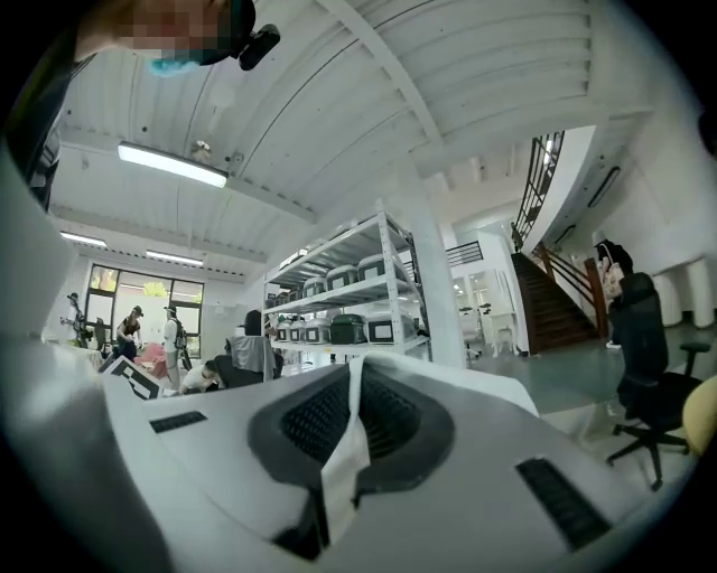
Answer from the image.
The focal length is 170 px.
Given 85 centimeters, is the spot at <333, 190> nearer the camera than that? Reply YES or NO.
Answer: NO
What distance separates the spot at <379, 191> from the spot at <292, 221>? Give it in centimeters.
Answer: 151.5
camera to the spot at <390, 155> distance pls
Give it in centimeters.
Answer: 156.0
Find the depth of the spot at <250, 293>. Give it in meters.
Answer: 4.410
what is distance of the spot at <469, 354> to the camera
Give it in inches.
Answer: 113.6
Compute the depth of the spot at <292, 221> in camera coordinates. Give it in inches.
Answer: 100.8
